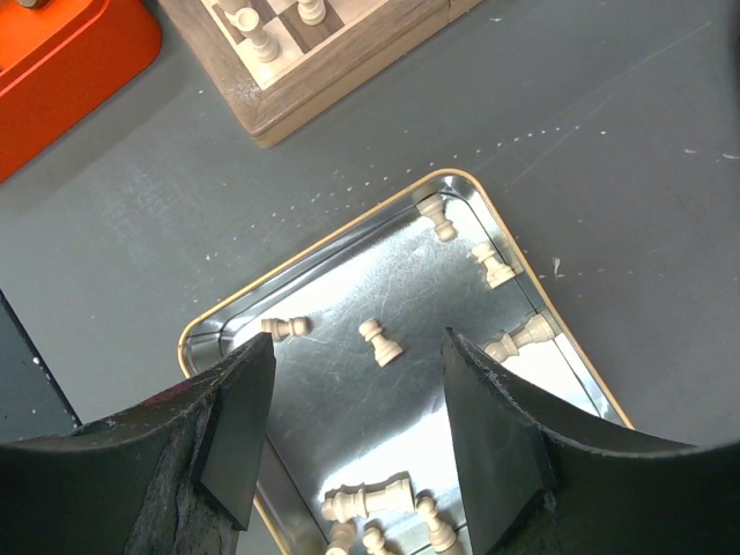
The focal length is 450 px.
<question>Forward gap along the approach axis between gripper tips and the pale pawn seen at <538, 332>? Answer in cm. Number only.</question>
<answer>6.1</answer>
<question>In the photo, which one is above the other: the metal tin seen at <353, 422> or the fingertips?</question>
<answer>The fingertips</answer>
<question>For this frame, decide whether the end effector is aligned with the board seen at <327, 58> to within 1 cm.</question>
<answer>No</answer>
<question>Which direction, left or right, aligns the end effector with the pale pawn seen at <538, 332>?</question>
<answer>right</answer>
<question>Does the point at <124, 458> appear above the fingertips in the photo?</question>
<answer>No</answer>
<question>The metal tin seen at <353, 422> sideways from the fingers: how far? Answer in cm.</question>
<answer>left 0.6</answer>
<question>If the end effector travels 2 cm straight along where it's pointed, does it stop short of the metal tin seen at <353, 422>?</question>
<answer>Yes</answer>
